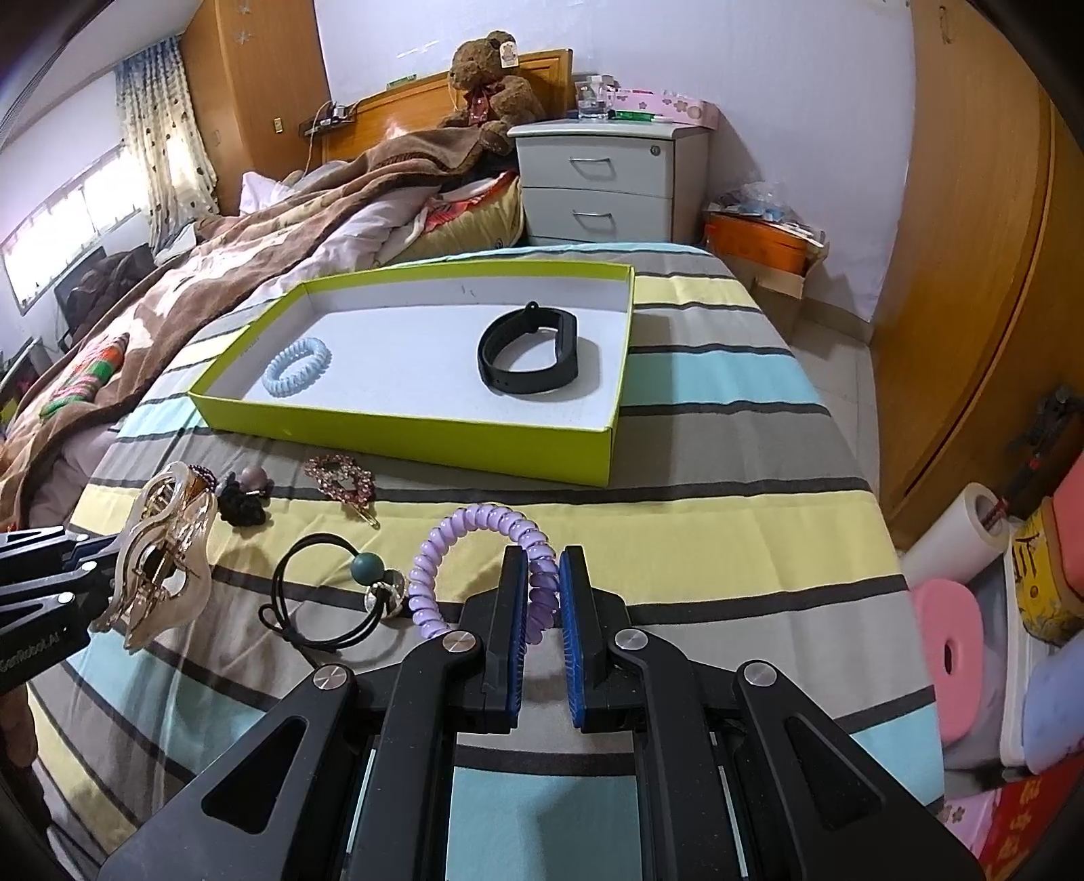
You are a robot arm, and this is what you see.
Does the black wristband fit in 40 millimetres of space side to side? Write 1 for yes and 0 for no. 0
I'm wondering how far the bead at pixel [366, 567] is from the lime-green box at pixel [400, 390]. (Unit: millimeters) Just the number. 115
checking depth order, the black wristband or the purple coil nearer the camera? purple coil
